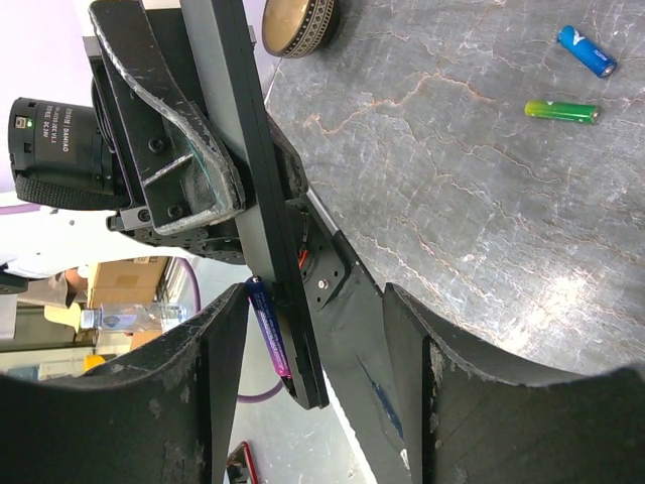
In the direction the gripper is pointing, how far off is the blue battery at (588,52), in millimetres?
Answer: 153 mm
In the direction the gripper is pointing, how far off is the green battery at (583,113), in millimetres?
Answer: 125 mm
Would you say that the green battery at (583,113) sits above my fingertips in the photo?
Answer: yes
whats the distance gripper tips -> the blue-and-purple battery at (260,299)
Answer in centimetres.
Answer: 2.1 cm
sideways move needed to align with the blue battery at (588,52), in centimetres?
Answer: right by 16.4 cm
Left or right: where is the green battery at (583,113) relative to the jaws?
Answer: right
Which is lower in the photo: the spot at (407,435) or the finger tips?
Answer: the spot at (407,435)
